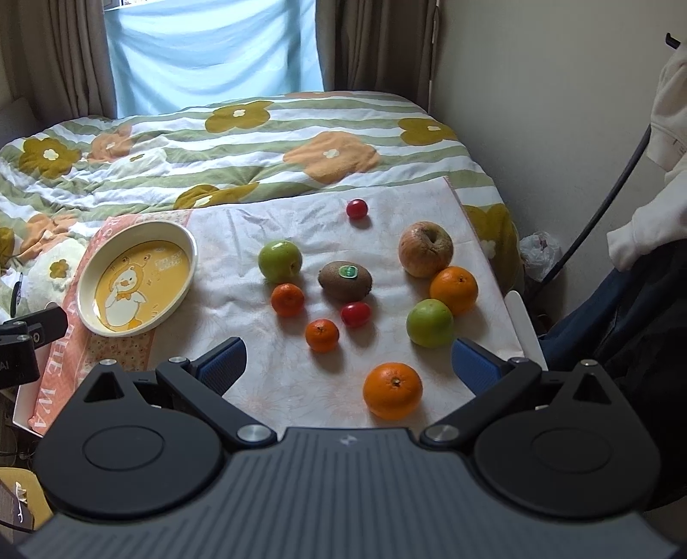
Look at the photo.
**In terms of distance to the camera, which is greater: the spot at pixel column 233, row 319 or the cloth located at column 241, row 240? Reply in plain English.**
Between the spot at pixel column 233, row 319 and the cloth located at column 241, row 240, the object deeper in the scene is the cloth located at column 241, row 240.

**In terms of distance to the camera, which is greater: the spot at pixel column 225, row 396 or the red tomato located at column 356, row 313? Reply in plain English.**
Between the spot at pixel column 225, row 396 and the red tomato located at column 356, row 313, the object deeper in the scene is the red tomato located at column 356, row 313.

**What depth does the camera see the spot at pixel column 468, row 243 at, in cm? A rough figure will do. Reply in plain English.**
The distance from the camera to the spot at pixel column 468, row 243 is 45 cm.

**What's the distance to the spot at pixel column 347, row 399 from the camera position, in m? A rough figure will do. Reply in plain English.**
The range from the camera to the spot at pixel column 347, row 399 is 0.31 m.

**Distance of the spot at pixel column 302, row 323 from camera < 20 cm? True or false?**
false

